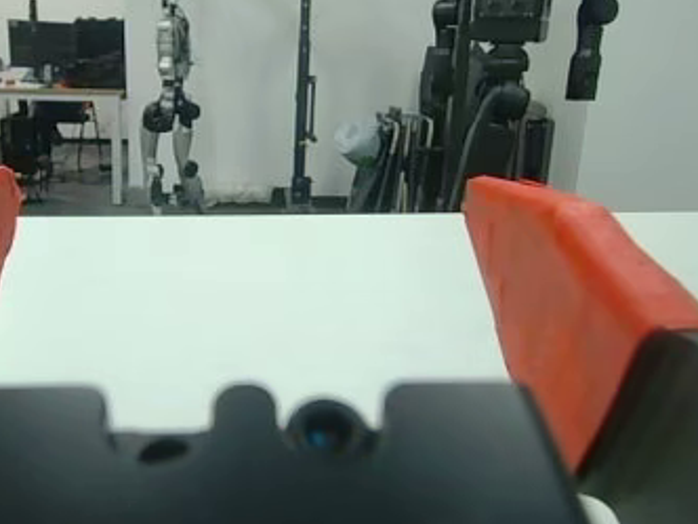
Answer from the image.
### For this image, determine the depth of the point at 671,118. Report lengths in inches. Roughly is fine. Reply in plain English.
The distance from the camera to the point at 671,118 is 112in.

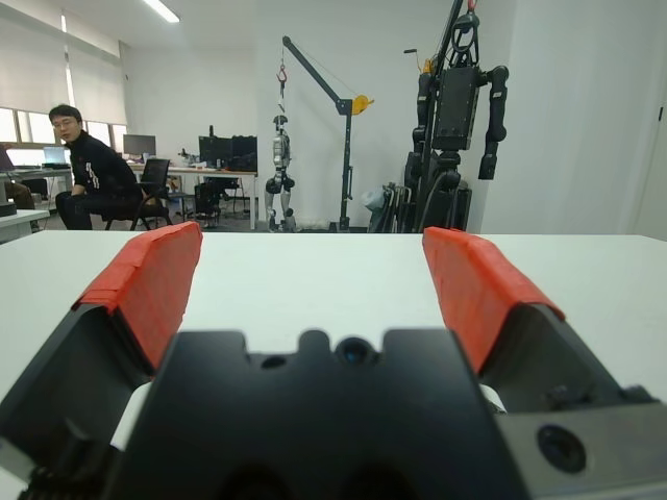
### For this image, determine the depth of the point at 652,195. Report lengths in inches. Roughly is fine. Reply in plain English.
The distance from the camera to the point at 652,195 is 93in.

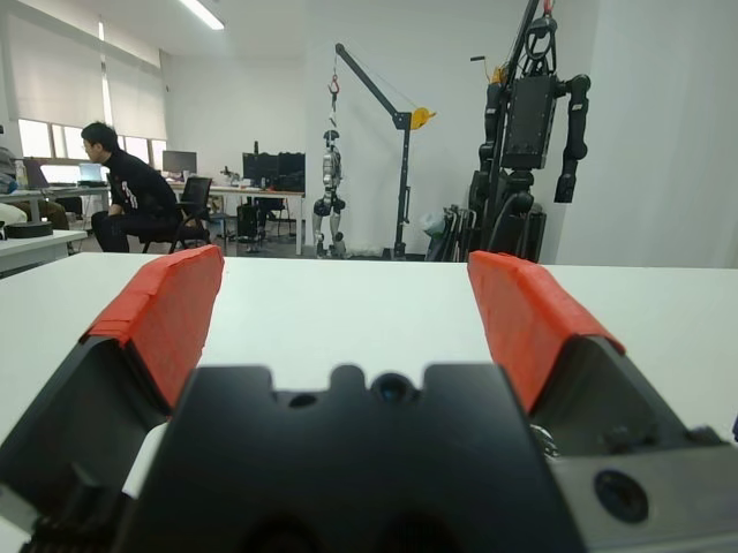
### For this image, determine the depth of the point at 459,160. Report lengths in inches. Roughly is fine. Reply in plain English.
The distance from the camera to the point at 459,160 is 114in.

